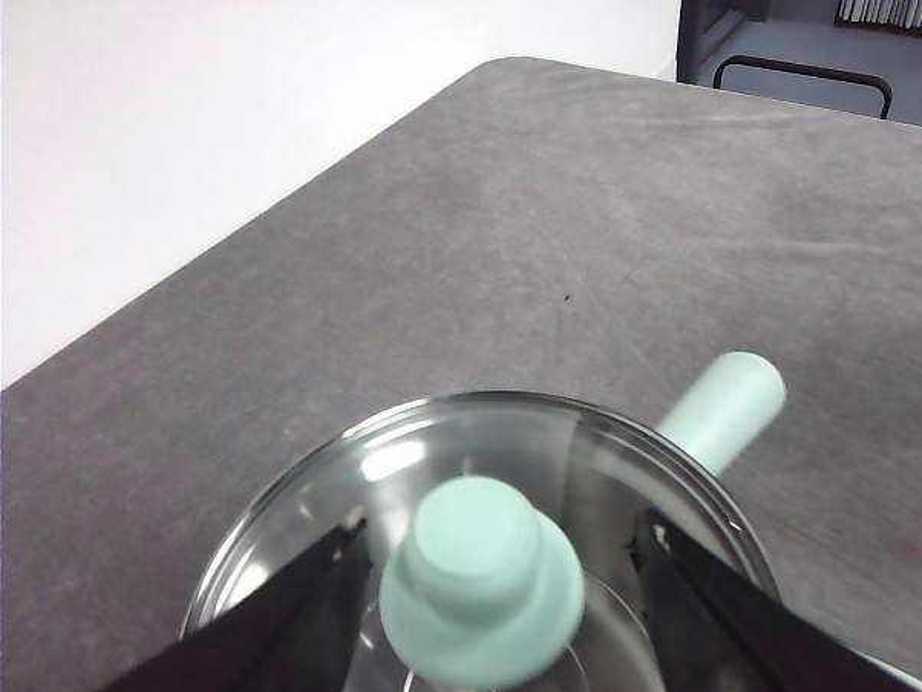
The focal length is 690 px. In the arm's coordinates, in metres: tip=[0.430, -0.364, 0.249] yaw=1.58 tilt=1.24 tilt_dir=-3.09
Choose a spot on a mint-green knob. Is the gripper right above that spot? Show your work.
Mint-green knob: pixel (481, 582)
Where the gripper would land: (534, 673)
Offset right in the image ≈ -0.009 m
Offset up in the image ≈ 0.010 m
Image right, in the arm's axes = (cos(yaw), sin(yaw)) = (cos(1.58), sin(1.58)) = (-0.009, 1.000)
Image up, in the arm's axes = (-sin(yaw), cos(yaw)) = (-1.000, -0.009)
Move = offset right × image right + offset up × image up = -0.009 × (-0.009, 1.000) + 0.010 × (-1.000, -0.009) = (-0.010, -0.009) m
Goal = tip + move = (0.430, -0.364) + (-0.010, -0.009) = (0.420, -0.373) m
Length of the move = √((-0.010)² + (-0.009)²) = 0.013 m
Lined up (within 0.02 m)? 0.013 < 0.02, so yes
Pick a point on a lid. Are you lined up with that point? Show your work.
Lid: pixel (587, 466)
Where the gripper would land: (534, 673)
Offset right in the image ≈ 0.019 m
Offset up in the image ≈ 0.084 m
Image right, in the arm's axes = (cos(yaw), sin(yaw)) = (cos(1.58), sin(1.58)) = (-0.009, 1.000)
Image up, in the arm's axes = (-sin(yaw), cos(yaw)) = (-1.000, -0.009)
Move = offset right × image right + offset up × image up = 0.019 × (-0.009, 1.000) + 0.084 × (-1.000, -0.009) = (-0.084, 0.018) m
Goal = tip + move = (0.430, -0.364) + (-0.084, 0.018) = (0.346, -0.346) m
Length of the move = √((-0.084)² + 0.018²) = 0.086 m
Lined up (within 0.02 m)? 0.086 ≥ 0.02, so no
